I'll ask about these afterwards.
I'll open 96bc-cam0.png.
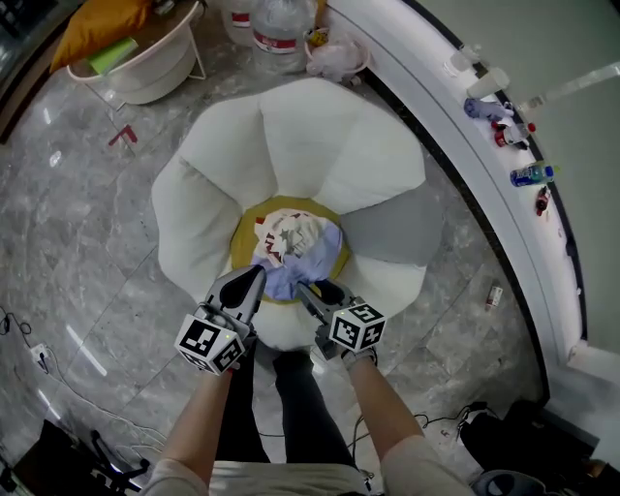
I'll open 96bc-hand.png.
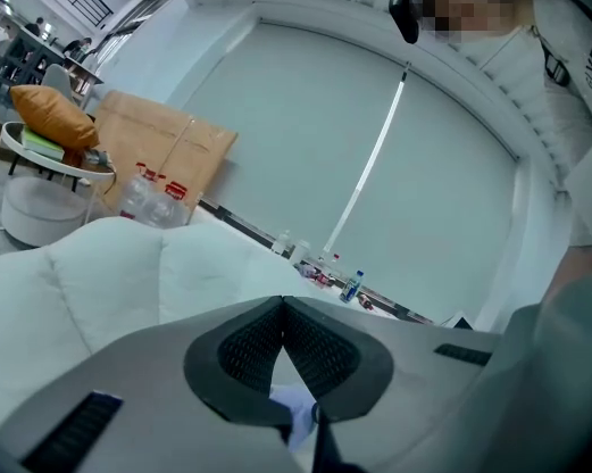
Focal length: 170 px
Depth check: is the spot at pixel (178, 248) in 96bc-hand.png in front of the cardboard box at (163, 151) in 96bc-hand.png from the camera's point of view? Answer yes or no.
Yes
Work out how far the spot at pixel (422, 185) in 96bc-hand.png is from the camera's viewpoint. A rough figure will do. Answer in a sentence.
From the lens, the spot at pixel (422, 185) in 96bc-hand.png is about 130 centimetres away.
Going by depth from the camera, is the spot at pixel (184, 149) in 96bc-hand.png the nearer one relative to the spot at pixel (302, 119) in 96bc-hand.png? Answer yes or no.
Yes
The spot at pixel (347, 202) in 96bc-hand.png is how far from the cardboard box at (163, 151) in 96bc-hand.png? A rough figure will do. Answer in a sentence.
In the real scene, the cardboard box at (163, 151) in 96bc-hand.png and the spot at pixel (347, 202) in 96bc-hand.png are separated by 155 centimetres, point to point.
